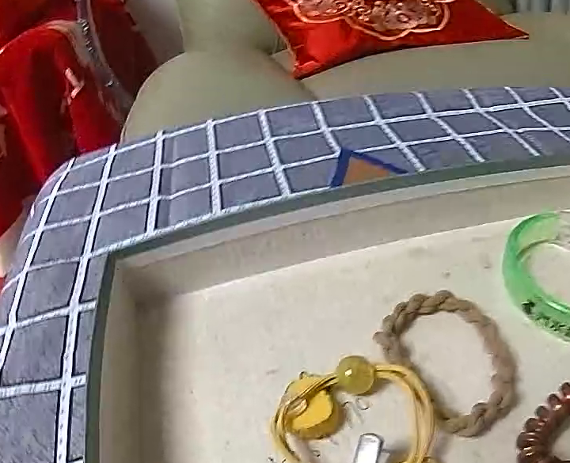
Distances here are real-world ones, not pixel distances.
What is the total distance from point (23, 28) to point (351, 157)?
0.84 metres

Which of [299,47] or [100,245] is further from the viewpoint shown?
[299,47]

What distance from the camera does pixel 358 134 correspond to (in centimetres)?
32.4

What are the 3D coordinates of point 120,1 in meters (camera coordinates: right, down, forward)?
(-0.461, -0.659, 1.201)

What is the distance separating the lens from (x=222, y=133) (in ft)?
1.17

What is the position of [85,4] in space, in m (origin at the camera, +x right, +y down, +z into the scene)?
(-0.302, -0.358, 0.641)

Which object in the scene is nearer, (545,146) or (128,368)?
(128,368)

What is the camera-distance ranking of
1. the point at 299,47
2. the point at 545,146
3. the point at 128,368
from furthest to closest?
the point at 299,47 > the point at 545,146 > the point at 128,368

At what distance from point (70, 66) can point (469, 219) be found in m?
0.67

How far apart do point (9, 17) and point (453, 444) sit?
0.98 metres

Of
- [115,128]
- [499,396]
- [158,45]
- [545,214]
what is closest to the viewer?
[499,396]

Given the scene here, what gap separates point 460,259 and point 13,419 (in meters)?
0.21

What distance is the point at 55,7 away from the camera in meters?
0.95

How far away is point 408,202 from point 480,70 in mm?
540

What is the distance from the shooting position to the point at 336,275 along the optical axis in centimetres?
21.1

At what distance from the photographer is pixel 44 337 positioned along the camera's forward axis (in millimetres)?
215

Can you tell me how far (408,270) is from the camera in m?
0.21

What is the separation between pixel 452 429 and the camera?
139mm

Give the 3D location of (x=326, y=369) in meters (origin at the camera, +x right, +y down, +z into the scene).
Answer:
(0.015, 0.050, 0.171)

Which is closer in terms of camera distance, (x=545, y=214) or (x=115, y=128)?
(x=545, y=214)

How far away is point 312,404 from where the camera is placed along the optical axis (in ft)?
0.50

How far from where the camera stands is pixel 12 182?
2.248ft

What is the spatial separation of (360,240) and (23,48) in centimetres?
68.4
